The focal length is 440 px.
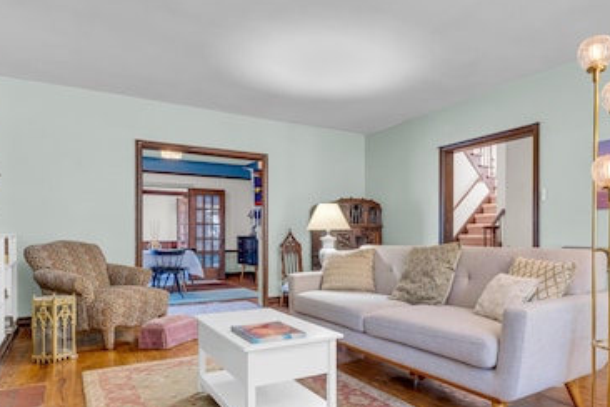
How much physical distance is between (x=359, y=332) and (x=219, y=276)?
7231mm

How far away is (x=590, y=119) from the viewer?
12.1ft

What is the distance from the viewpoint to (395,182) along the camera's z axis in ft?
20.2

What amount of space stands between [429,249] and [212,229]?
743 cm

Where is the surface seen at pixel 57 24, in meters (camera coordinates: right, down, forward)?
(-1.78, -1.29, 3.57)

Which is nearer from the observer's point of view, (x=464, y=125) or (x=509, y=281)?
(x=509, y=281)

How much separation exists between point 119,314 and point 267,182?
2.72 metres

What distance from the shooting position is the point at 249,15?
131 inches

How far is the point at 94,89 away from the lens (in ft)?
16.6

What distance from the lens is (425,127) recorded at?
567cm

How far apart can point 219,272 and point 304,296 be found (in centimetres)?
653

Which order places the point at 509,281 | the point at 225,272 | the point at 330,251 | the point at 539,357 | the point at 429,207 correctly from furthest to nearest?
1. the point at 225,272
2. the point at 429,207
3. the point at 330,251
4. the point at 509,281
5. the point at 539,357

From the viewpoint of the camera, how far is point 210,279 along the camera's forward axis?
9629 millimetres

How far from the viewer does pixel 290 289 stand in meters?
3.78

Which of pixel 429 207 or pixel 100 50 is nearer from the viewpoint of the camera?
pixel 100 50

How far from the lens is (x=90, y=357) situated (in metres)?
3.51

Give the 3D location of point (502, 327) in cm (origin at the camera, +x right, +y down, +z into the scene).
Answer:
(92, 58, 193)

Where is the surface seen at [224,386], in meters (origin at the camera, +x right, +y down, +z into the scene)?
(-0.42, 0.98, 2.33)

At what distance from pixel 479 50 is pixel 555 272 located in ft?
7.37

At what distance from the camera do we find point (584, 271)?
7.50ft

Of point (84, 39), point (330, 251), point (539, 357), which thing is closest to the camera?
point (539, 357)

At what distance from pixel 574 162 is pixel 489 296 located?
2225 mm

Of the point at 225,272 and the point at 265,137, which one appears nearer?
the point at 265,137
